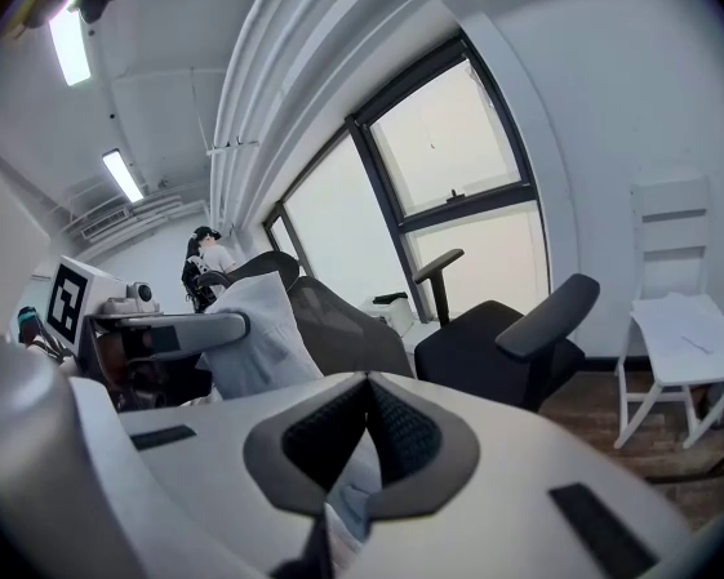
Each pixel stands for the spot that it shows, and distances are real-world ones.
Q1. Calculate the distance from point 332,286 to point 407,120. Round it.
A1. around 193 centimetres

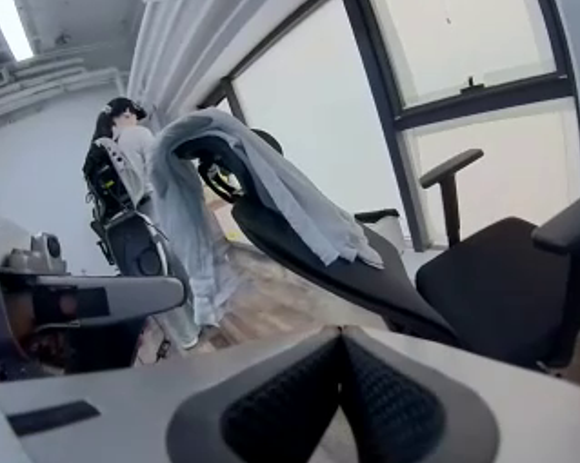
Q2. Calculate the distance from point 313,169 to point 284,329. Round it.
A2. around 117 centimetres

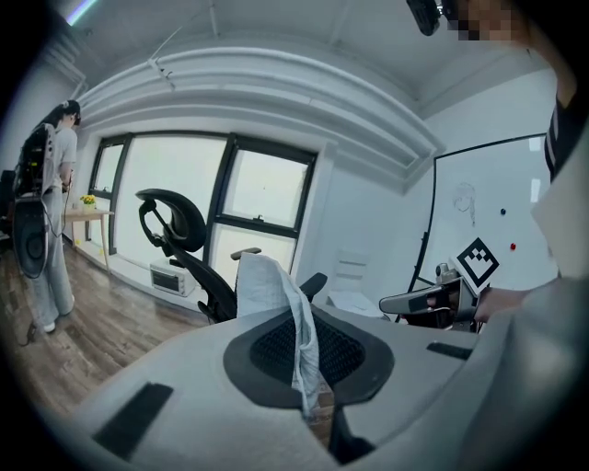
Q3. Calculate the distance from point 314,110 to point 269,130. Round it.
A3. around 43 centimetres

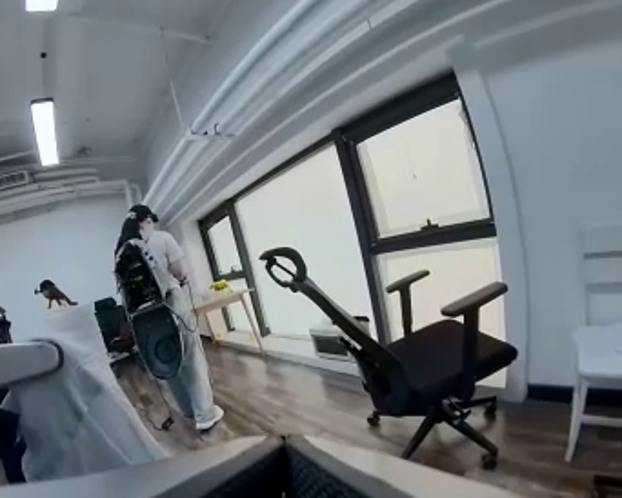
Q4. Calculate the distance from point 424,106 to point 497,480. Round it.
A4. around 188 centimetres

